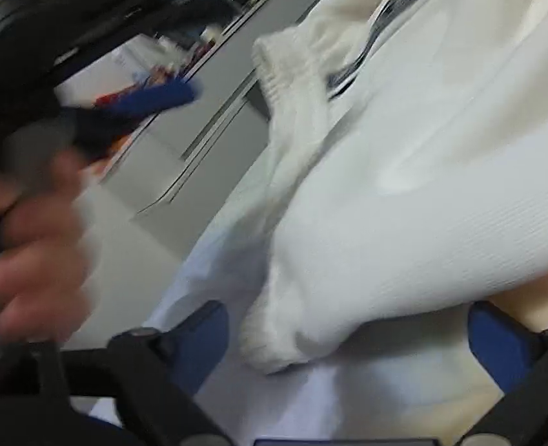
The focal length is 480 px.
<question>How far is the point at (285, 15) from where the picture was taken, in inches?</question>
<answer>Around 63.6 in</answer>
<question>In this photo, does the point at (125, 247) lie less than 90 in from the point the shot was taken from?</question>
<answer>Yes</answer>
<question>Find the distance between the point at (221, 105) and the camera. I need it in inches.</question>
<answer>Around 57.1 in</answer>
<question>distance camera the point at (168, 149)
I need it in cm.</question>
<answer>Around 137.1 cm</answer>
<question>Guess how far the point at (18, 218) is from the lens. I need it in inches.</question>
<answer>Around 7.3 in</answer>
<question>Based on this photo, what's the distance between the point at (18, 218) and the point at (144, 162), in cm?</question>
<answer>Around 121.3 cm</answer>
